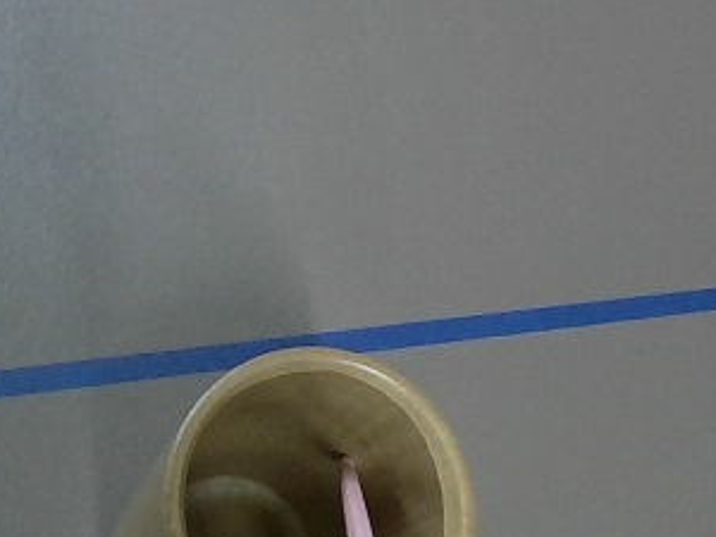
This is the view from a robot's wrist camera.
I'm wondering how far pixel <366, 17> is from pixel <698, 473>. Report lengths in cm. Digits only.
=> 23.5
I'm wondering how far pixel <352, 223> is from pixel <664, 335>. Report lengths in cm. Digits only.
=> 14.0
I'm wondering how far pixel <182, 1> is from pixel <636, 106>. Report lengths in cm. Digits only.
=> 20.6
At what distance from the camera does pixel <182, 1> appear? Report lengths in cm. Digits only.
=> 45.6
